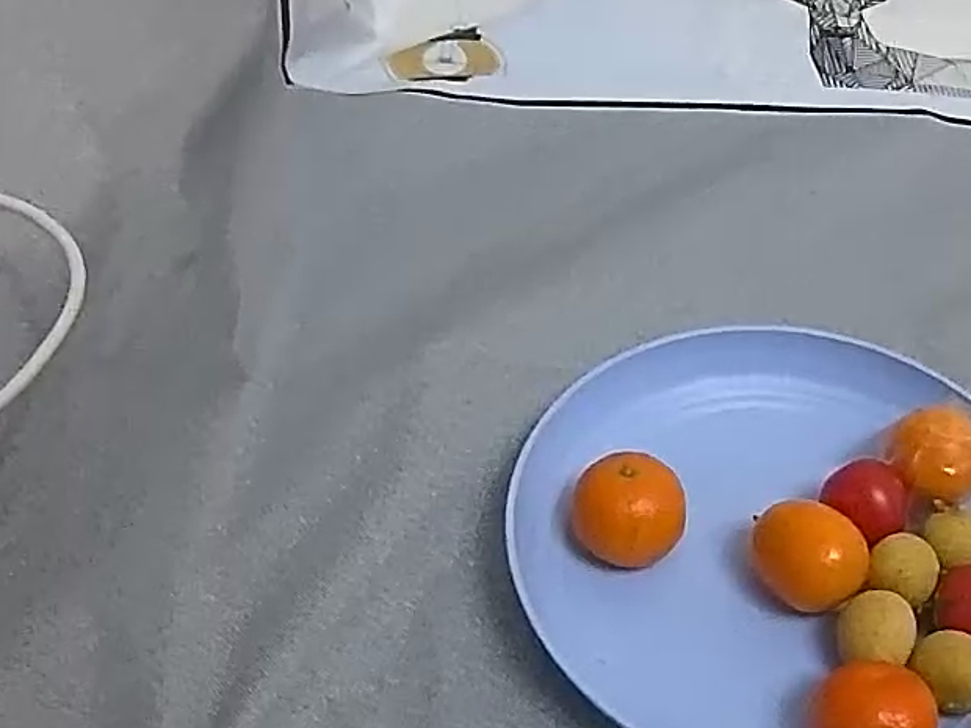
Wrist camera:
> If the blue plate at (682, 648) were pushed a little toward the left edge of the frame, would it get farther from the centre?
No.
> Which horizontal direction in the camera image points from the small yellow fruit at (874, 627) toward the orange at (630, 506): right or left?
Left.
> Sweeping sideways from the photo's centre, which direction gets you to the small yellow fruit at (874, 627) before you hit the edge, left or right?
Right.
